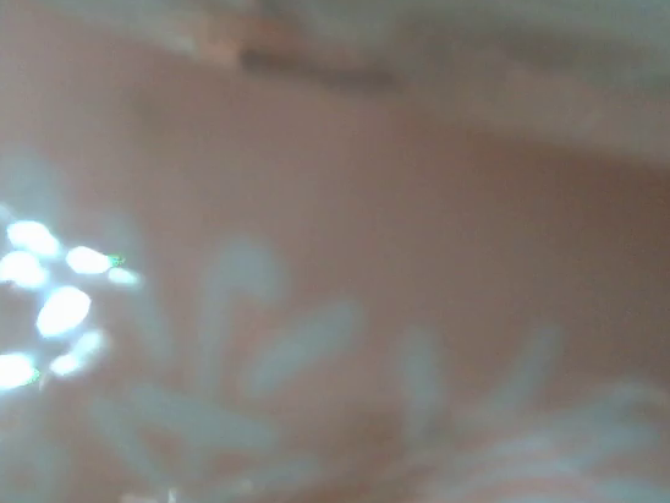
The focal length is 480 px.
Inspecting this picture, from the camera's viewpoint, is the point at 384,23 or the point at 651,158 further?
the point at 651,158

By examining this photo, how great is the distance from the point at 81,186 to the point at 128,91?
0.049ft

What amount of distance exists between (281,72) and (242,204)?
0.065 feet

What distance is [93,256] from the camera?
0.224ft

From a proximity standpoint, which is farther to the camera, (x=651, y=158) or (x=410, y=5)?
(x=651, y=158)

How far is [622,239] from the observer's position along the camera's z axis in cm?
9.0

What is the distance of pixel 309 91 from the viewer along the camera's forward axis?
6.7cm

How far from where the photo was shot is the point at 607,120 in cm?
8.7

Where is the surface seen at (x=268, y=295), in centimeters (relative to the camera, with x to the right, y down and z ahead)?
(-1.1, 0.7, 7.7)

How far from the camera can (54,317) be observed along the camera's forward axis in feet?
0.230

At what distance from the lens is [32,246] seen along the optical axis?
0.215 feet

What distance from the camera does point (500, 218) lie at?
84 mm

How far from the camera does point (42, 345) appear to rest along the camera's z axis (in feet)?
0.233

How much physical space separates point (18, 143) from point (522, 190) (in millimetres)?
77

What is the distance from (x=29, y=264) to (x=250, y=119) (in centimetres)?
3.8

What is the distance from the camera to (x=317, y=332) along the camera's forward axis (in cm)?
8.1

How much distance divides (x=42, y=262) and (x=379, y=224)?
5.1 centimetres

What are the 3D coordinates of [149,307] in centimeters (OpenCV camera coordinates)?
(-2.9, 0.9, 7.3)

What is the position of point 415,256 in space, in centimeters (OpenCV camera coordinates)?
(1.3, 0.1, 8.1)

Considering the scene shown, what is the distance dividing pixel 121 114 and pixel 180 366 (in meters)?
0.040
